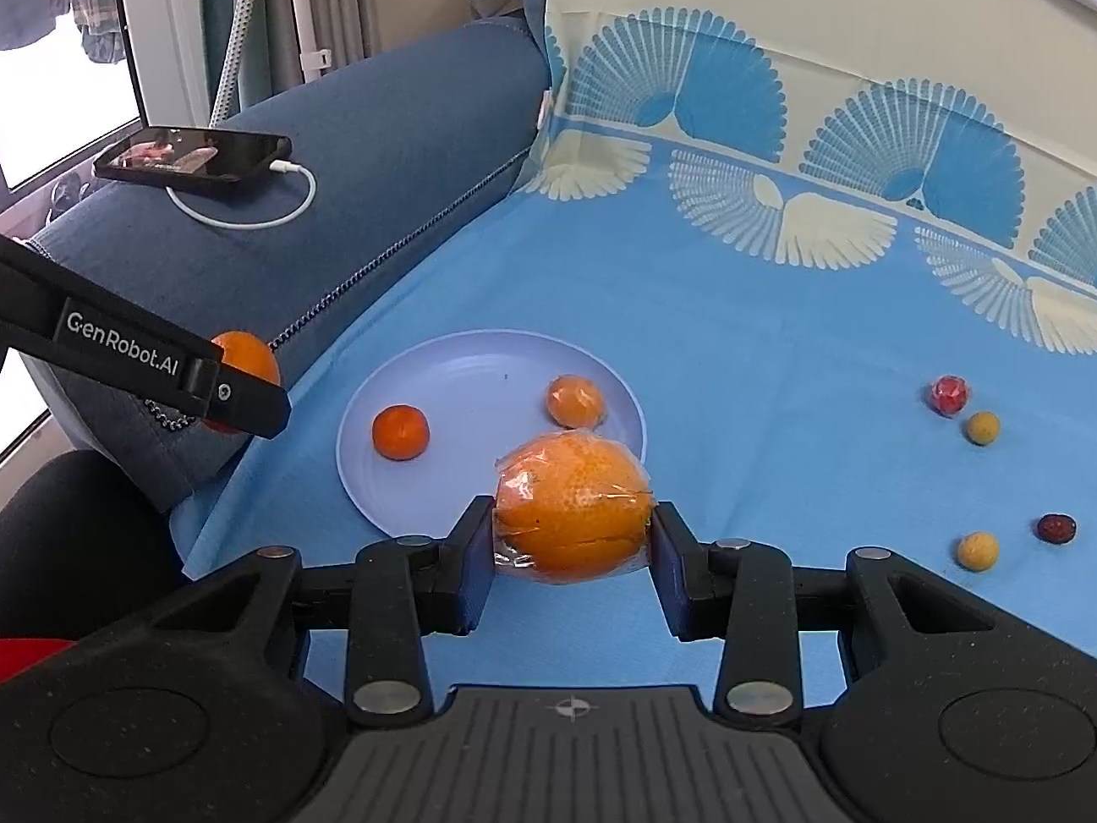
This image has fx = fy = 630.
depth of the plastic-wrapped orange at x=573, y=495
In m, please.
0.126 metres
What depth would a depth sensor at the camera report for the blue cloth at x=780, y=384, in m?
0.474 metres
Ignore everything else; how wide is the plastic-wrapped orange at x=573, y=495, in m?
0.033 metres
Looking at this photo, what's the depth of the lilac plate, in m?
0.456 metres
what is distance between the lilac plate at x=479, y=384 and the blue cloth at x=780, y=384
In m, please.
0.229 metres
